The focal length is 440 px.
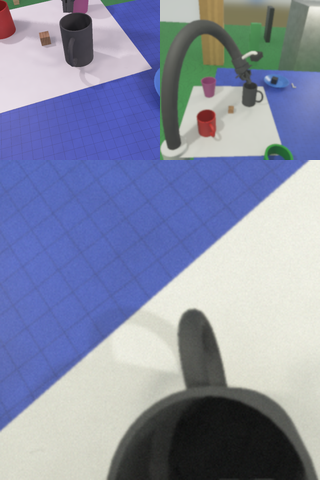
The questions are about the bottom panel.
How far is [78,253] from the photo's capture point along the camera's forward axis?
294mm

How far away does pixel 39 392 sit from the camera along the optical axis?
0.29m

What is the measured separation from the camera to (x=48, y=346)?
0.949ft

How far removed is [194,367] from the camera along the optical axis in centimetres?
17.0
